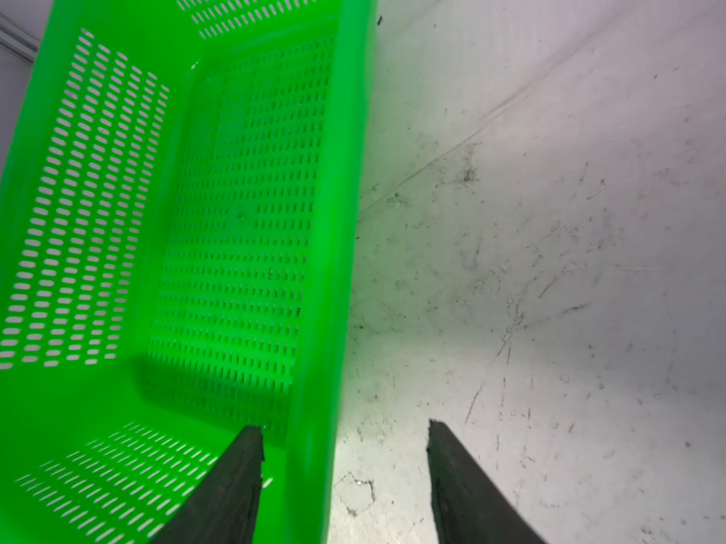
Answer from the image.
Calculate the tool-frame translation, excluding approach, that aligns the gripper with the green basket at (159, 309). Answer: left by 6.0 inches, then down by 2.5 inches
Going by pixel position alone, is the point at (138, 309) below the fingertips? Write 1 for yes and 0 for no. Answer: 0
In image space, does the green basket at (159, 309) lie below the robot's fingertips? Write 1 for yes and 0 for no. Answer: 0
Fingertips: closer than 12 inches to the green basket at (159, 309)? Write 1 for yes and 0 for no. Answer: 1
